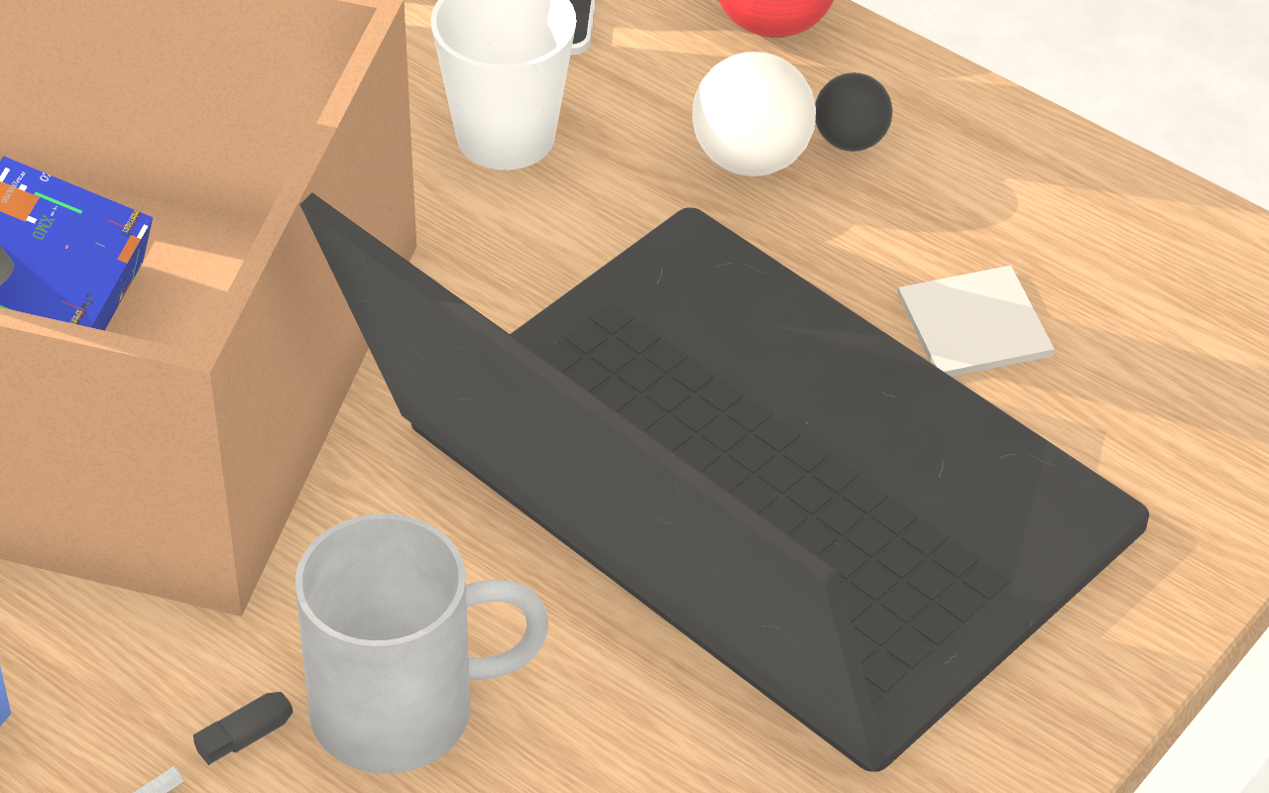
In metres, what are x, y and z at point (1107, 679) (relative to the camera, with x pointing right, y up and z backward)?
(0.222, -0.133, -1.394)

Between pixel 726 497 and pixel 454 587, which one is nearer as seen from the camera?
pixel 726 497

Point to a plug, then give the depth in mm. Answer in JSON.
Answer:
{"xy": [243, 727], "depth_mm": 1350}

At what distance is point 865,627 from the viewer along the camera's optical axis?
1395 millimetres

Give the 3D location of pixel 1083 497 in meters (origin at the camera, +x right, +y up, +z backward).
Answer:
(0.219, -0.049, -1.453)

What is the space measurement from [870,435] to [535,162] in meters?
0.269

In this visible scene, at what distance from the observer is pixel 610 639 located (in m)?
1.404

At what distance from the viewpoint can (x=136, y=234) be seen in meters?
1.522

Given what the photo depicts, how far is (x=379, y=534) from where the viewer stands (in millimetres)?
1337

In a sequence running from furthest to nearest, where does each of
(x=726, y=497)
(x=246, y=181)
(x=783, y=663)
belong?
1. (x=246, y=181)
2. (x=783, y=663)
3. (x=726, y=497)

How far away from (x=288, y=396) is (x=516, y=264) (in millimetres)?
204

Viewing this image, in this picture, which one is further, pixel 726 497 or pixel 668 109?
pixel 668 109

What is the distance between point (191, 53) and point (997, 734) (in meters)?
0.529

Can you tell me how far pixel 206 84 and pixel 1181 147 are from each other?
1.619m

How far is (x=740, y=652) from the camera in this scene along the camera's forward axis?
53.50 inches

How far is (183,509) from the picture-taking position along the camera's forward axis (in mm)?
1361

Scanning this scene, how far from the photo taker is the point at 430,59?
168.0cm

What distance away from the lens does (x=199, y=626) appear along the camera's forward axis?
1.405 metres

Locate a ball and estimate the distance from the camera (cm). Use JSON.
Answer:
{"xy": [753, 113], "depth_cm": 157.1}
